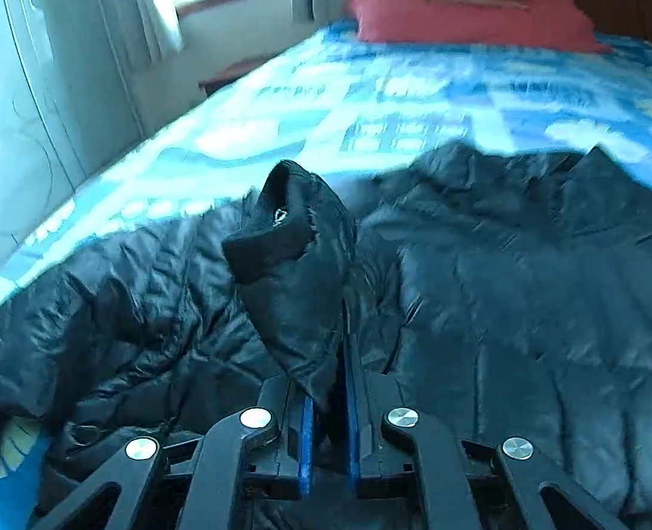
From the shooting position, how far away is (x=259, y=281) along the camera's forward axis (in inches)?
3.76

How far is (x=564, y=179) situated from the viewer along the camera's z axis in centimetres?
25.4

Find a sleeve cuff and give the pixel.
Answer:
(282, 228)

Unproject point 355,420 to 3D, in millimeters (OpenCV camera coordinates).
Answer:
(7, 36, 80)

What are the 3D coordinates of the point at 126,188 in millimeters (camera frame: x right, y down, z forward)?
(-264, -100, 429)

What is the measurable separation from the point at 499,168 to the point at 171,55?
6.443 ft

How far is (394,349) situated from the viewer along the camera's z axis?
177 mm

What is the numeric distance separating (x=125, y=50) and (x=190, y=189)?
194.6 cm

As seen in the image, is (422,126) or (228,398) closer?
(228,398)

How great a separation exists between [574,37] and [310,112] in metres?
0.92

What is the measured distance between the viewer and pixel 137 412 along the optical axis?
6.43 inches

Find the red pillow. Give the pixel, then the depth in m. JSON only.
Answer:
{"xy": [474, 16], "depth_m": 0.834}

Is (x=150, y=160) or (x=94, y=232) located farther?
(x=150, y=160)

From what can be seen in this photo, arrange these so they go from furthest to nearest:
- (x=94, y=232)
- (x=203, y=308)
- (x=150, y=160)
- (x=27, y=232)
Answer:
(x=27, y=232), (x=150, y=160), (x=94, y=232), (x=203, y=308)

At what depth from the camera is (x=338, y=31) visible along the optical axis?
1.13m

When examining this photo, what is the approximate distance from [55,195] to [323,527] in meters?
2.01

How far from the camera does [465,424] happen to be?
141mm

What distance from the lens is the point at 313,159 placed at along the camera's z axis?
0.39m

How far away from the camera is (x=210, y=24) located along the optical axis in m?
1.47
